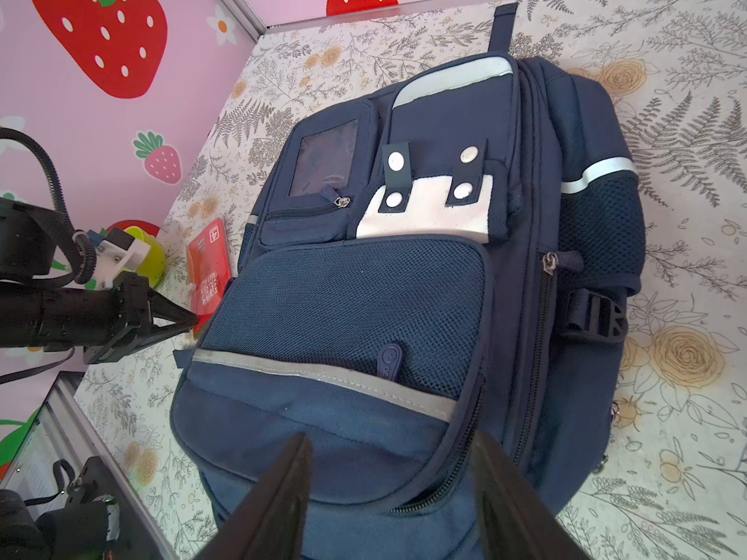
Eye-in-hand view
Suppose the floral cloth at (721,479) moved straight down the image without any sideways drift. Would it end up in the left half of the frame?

no

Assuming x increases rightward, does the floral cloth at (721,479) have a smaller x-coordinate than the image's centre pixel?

no

